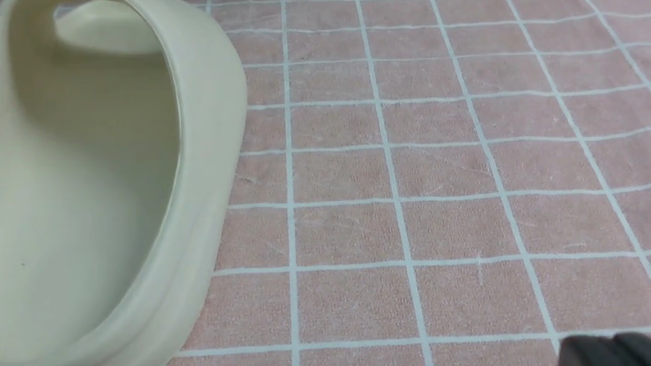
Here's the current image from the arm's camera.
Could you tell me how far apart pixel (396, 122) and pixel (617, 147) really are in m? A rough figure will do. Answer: around 0.11 m
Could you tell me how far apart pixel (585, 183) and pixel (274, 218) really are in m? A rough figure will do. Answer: around 0.15 m
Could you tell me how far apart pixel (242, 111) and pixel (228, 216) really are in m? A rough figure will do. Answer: around 0.07 m
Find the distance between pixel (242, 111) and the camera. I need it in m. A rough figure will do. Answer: around 0.38 m
